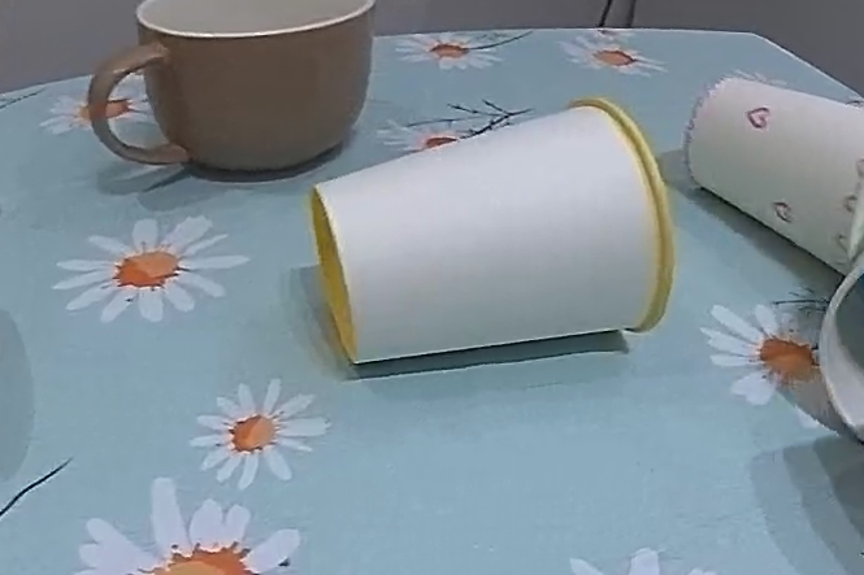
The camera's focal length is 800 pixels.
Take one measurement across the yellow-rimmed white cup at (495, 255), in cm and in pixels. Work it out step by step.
Physical span ≈ 6.2 cm
Opposite edges: (479, 135), (509, 348)
Span in pixels = √((509 - 479)² + (348 - 135)²) = 215 px
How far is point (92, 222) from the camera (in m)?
0.29
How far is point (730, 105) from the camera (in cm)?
30.0
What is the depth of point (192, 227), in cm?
28.7
